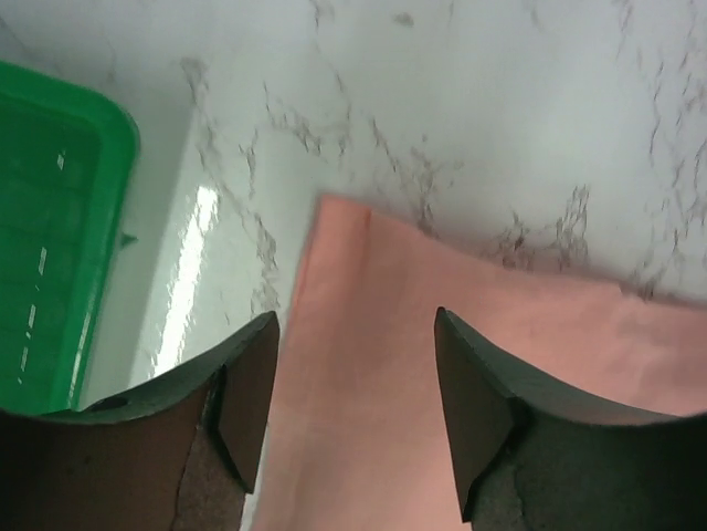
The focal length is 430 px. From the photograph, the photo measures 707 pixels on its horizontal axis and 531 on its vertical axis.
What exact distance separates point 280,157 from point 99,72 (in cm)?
9.4

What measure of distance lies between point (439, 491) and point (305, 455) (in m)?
0.10

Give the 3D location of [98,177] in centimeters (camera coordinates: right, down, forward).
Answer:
(-9.9, -3.4, 16.3)

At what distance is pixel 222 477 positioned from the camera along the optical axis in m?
0.09

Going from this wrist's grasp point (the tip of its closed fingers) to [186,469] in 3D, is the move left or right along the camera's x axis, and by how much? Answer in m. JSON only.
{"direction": "left", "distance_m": 0.026}

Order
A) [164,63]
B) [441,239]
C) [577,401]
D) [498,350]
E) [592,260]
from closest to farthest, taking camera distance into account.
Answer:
[577,401] → [498,350] → [164,63] → [441,239] → [592,260]

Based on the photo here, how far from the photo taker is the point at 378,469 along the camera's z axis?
295 mm

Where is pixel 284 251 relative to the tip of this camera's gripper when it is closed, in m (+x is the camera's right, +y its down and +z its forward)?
(-0.041, -0.027, 0.097)

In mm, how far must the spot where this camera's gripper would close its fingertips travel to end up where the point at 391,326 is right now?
124

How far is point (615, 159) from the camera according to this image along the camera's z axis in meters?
0.27

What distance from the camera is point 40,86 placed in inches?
6.00

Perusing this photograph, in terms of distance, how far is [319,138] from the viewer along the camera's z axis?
0.23 metres

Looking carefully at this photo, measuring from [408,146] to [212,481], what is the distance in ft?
0.67

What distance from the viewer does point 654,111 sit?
267 mm

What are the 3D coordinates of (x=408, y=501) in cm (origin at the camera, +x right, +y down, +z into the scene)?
(3.5, 16.7, 30.7)

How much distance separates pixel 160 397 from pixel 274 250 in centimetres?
17.3

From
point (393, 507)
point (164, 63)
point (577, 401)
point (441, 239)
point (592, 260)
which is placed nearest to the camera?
point (577, 401)

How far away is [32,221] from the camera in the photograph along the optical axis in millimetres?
216

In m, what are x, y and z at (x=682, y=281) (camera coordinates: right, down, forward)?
(0.229, 0.010, 0.303)

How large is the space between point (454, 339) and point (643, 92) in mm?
244

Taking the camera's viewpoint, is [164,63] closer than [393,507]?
Yes

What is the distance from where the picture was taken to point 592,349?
0.995 ft

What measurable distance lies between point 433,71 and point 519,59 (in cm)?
5.2

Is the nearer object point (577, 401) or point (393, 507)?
point (577, 401)

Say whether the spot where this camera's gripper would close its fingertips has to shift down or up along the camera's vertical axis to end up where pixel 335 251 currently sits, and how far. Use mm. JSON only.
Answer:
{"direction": "up", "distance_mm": 28}

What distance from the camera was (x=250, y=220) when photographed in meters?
0.24
